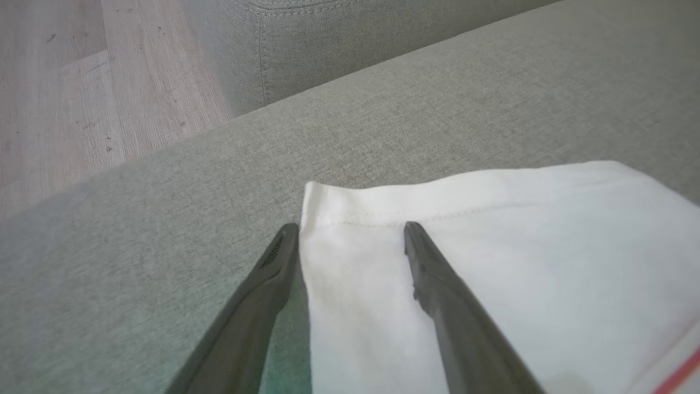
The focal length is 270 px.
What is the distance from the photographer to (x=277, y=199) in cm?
11.1

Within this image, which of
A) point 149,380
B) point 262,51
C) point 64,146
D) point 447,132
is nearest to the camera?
point 149,380

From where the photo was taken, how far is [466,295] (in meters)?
0.071

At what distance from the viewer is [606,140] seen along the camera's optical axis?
0.118 m

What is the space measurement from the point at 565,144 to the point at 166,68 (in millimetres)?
810

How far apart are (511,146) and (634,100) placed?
0.082 meters

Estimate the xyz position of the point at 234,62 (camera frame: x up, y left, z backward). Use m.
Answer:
(0.147, 0.117, -0.266)

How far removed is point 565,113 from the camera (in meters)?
0.127

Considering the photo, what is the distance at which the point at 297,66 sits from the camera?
0.251 m

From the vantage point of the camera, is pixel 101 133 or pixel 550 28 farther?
pixel 101 133

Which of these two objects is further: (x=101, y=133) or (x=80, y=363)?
(x=101, y=133)

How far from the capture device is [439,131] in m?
0.125

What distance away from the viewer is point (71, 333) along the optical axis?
0.092 m

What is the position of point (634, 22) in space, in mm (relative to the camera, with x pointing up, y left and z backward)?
(126, -192, -166)

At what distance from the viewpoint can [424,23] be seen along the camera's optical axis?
10.48 inches

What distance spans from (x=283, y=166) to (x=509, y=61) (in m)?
0.139

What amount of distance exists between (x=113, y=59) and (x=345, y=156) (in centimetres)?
86.9

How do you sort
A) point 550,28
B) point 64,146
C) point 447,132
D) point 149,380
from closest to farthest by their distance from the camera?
1. point 149,380
2. point 447,132
3. point 550,28
4. point 64,146

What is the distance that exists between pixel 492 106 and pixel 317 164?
0.091 meters

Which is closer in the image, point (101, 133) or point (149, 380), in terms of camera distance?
point (149, 380)

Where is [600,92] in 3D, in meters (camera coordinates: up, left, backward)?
(0.060, -0.131, -0.133)

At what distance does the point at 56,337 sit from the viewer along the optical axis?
93 mm
